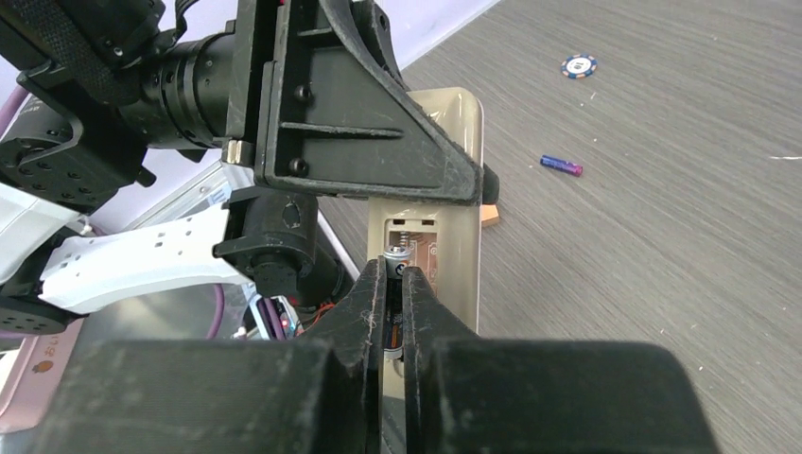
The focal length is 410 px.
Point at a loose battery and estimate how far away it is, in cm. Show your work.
Position in the image: (561, 166)
Opposite edges: (540, 159), (582, 172)
Span in pixels = √((582 - 540)² + (172 - 159)²) = 44 px
Actual span ≈ 4.4 cm
Distance = focal length × actual span / span in pixels = 410 × 4.4 / 44 = 41.0 cm
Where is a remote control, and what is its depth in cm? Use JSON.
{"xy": [460, 122], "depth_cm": 16.2}
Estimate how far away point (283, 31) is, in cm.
15.7
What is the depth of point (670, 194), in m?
0.381
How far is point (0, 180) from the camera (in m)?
0.237
